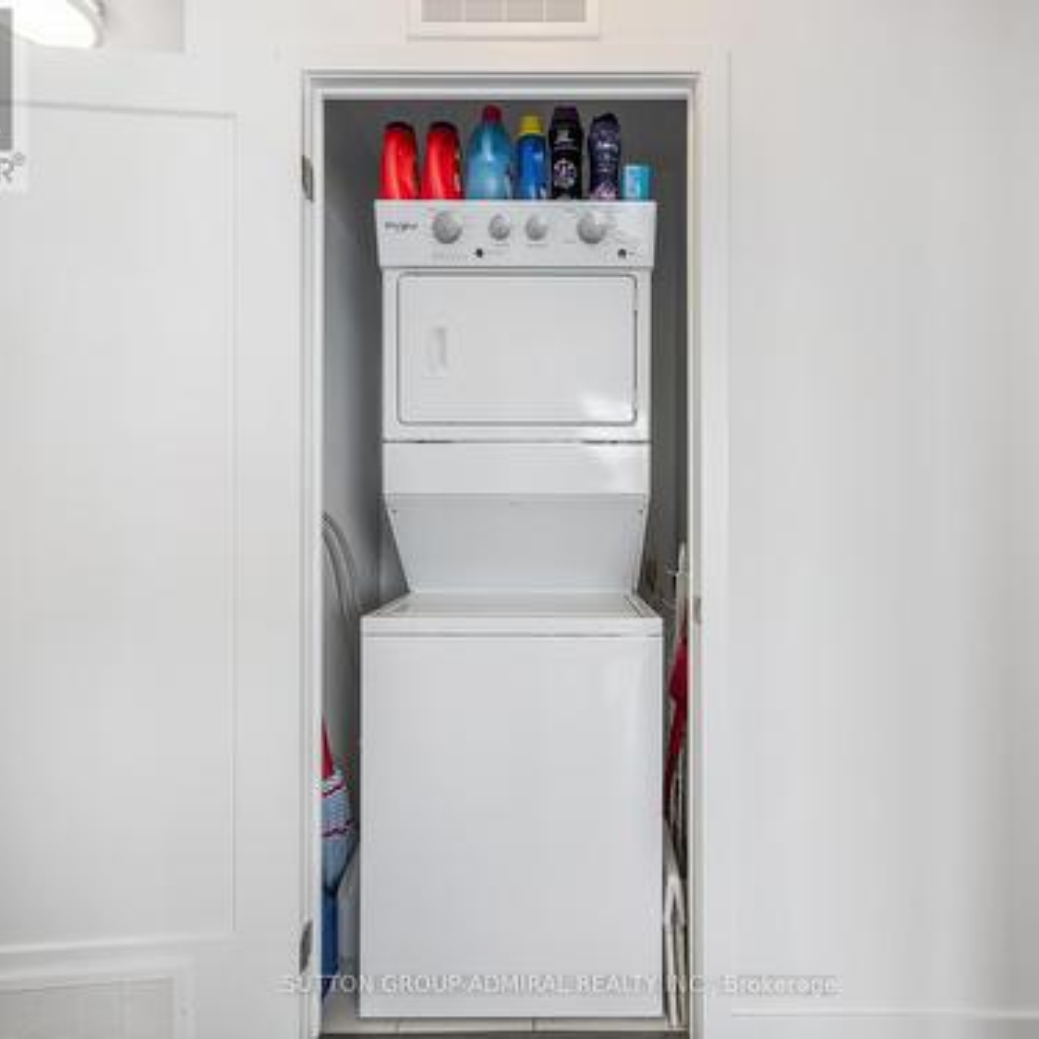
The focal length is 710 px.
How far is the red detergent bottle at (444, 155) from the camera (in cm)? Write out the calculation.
Opposite edges: (441, 121), (441, 200)
Actual size ≈ 21.5 cm
Apparent size = 200 - 121 = 79 px
Distance from the camera = focal length * actual size / apparent size = 710 * 21.5 / 79 = 193.2 cm
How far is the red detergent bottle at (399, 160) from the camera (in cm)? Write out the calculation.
Opposite edges: (399, 120), (399, 200)
Actual size ≈ 21.7 cm
Apparent size = 200 - 120 = 80 px
Distance from the camera = focal length * actual size / apparent size = 710 * 21.7 / 80 = 192.6 cm
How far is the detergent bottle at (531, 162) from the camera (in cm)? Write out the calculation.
Opposite edges: (533, 114), (533, 201)
Actual size ≈ 23.7 cm
Apparent size = 201 - 114 = 87 px
Distance from the camera = focal length * actual size / apparent size = 710 * 23.7 / 87 = 193.4 cm
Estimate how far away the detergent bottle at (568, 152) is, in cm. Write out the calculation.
Opposite edges: (566, 105), (566, 199)
Actual size ≈ 25.5 cm
Apparent size = 199 - 105 = 94 px
Distance from the camera = focal length * actual size / apparent size = 710 * 25.5 / 94 = 192.6 cm
